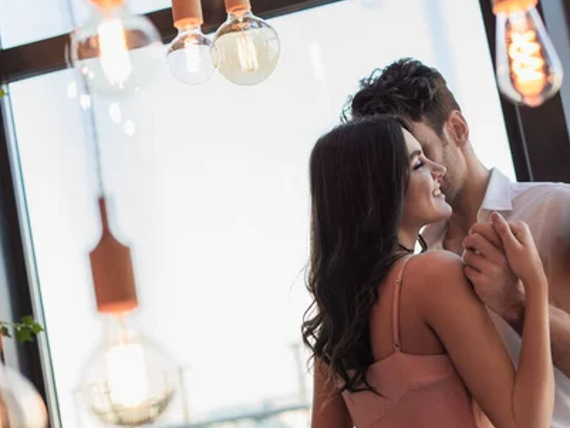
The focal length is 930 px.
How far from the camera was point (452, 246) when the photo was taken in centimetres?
158

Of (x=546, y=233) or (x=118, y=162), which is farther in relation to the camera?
(x=118, y=162)

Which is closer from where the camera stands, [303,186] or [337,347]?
[337,347]

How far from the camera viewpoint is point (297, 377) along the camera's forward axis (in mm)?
2128

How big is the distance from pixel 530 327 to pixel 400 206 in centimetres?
26

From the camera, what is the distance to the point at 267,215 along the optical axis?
2188 mm

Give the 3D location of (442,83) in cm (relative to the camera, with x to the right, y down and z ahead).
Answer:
(27, -22, 157)

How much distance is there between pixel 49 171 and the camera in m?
2.33

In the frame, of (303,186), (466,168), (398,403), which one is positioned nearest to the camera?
(398,403)

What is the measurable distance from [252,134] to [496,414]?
1.30m

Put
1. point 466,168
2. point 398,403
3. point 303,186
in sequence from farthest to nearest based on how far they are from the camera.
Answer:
point 303,186, point 466,168, point 398,403

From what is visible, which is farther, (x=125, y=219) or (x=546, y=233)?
(x=125, y=219)

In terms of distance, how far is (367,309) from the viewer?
114 cm

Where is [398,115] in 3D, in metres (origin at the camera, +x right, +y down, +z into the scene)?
(0.19, -0.16, 1.51)

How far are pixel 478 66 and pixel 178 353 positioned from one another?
965 mm

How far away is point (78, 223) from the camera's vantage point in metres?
2.38

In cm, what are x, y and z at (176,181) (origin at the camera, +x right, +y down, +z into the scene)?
(-26, -8, 225)

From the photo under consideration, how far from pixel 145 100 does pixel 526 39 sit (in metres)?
1.88

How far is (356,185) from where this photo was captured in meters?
1.17

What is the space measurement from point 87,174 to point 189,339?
0.48 meters

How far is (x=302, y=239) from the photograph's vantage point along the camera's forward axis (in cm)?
214

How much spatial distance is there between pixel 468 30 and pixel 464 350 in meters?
1.14

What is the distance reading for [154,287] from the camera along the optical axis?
224 centimetres
